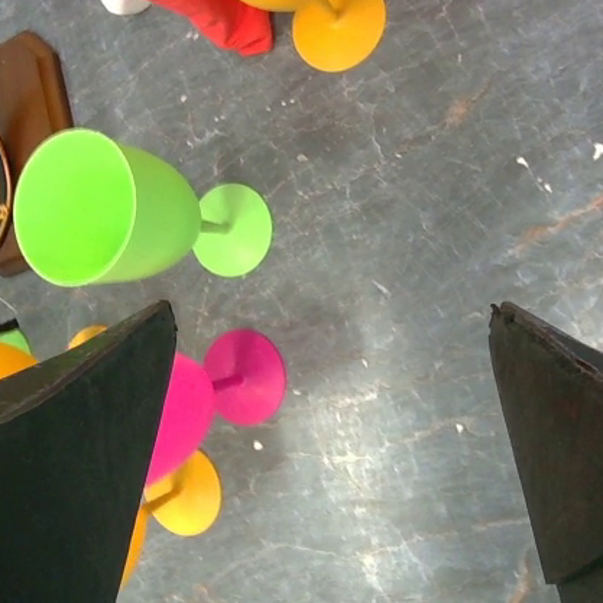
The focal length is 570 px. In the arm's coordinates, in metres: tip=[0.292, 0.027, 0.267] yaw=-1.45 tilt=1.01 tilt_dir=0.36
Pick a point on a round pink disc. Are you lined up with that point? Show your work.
Round pink disc: at (245, 353)
Spot straight below the gripper: (465, 308)
Gap right in the image: about -0.171 m
Gap up in the image: about -0.036 m
Image right, in the arm's axes = (cos(yaw), sin(yaw)) = (cos(-1.45), sin(-1.45)) = (0.121, -0.993)
Image up, in the arm's axes = (-sin(yaw), cos(yaw)) = (0.993, 0.121)
Move = gap right * image right + gap up * image up = -0.171 * (0.121, -0.993) + (-0.036) * (0.993, 0.121) = (-0.056, 0.165) m
Target = tip + move = (0.292, 0.027) + (-0.056, 0.165) = (0.236, 0.192) m
Length of the move = sqrt((-0.056)^2 + 0.165^2) = 0.174 m
Lined up (within 0.02 m)? 0.174 >= 0.02, so no
